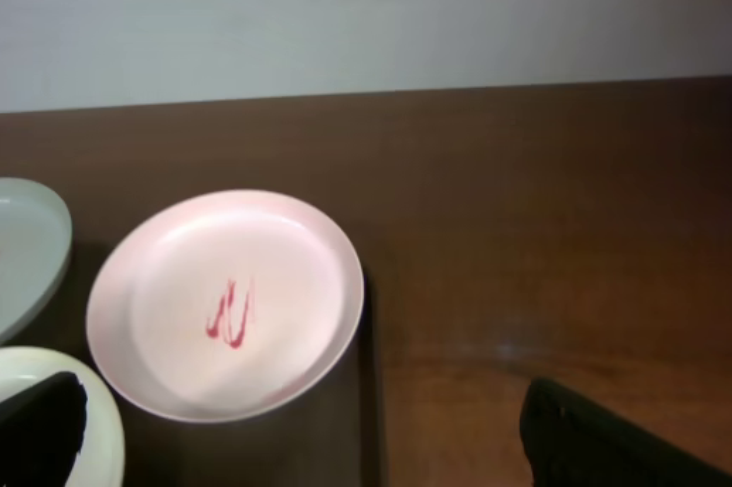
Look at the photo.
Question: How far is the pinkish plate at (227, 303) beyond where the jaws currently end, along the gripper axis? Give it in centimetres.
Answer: 20.4 centimetres

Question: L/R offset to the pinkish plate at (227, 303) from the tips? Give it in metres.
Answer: Left: 0.053 metres

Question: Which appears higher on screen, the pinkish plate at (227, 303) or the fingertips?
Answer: The pinkish plate at (227, 303)

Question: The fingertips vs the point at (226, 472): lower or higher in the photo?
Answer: Higher

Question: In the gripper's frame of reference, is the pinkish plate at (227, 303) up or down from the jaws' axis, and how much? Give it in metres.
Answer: Down: 0.112 metres

